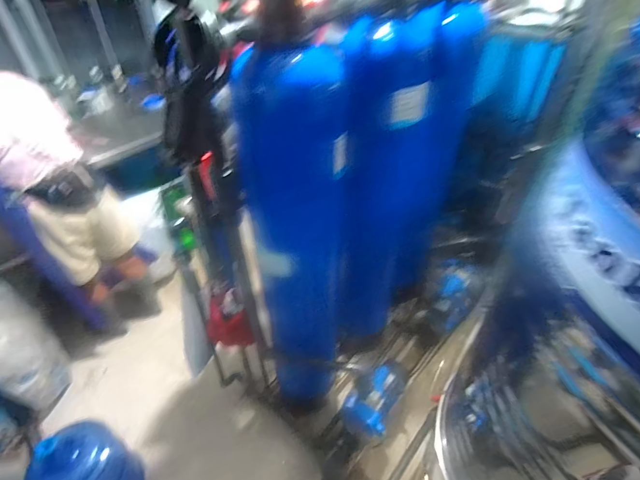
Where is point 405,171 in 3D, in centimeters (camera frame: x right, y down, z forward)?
(36.6, -29.2, 148.7)

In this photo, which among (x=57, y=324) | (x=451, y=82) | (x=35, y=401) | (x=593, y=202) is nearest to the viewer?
(x=593, y=202)

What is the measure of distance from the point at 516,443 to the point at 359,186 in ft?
3.670

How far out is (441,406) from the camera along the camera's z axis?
1.141 meters

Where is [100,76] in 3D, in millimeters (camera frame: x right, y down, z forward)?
(-1139, -850, 1804)

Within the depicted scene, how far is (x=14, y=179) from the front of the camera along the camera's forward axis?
1161 millimetres

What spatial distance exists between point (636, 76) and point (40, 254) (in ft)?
5.764

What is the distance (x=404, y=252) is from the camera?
1.649 m

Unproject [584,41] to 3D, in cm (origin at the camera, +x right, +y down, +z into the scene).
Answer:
(92.6, -69.3, 121.4)

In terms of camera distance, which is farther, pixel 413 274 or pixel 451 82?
pixel 413 274

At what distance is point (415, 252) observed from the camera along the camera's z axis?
1647 millimetres

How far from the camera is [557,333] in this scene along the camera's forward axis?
1.705 ft

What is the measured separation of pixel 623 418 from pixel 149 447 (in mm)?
1575

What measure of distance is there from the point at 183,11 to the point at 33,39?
1.722 metres

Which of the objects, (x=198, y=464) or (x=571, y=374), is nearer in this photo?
(x=571, y=374)

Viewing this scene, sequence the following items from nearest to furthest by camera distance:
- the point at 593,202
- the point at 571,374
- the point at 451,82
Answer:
the point at 593,202 → the point at 571,374 → the point at 451,82

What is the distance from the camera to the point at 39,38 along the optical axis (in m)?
1.664

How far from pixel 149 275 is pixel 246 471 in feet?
3.429

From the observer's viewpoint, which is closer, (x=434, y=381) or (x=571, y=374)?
(x=571, y=374)

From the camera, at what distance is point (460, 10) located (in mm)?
1060

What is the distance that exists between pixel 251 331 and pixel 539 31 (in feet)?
4.896

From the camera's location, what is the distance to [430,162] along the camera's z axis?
4.814 feet

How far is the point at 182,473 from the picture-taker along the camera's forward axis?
1.405 metres
